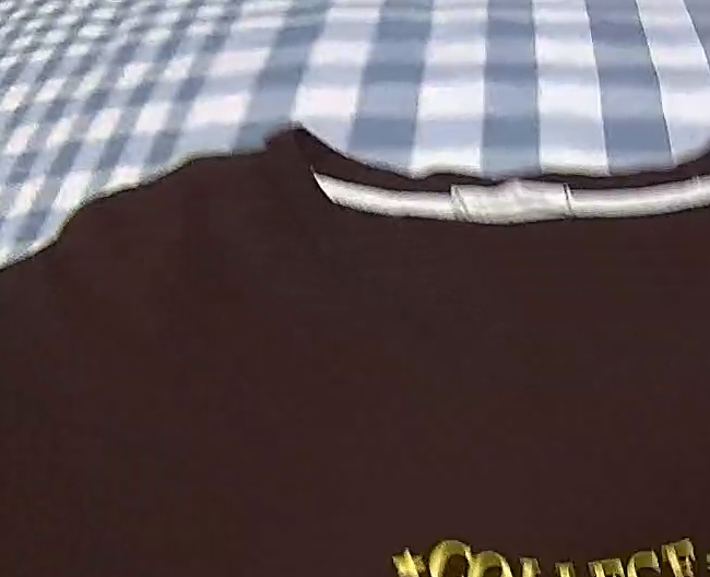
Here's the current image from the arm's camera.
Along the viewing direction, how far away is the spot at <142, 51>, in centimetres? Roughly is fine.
That's 50 centimetres.
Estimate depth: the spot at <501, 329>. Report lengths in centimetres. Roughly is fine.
Approximately 31 centimetres.
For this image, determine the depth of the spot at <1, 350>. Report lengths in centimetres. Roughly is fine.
About 33 centimetres from the camera.
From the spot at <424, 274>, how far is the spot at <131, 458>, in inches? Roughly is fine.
approx 5 inches
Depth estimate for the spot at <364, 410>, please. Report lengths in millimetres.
I'd estimate 290 millimetres.
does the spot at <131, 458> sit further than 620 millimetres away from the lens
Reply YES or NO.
NO
